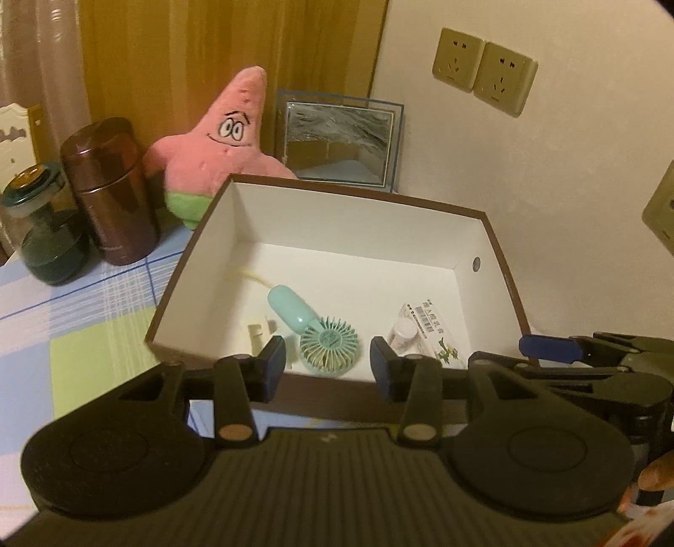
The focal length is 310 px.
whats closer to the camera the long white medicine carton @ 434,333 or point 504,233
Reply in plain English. The closer one is the long white medicine carton @ 434,333.
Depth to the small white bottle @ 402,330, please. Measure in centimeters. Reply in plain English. The small white bottle @ 402,330 sits about 33 centimetres away.
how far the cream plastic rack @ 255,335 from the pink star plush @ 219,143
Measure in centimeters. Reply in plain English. I get 25 centimetres.
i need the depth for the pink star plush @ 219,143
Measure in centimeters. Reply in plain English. I'd say 38 centimetres.
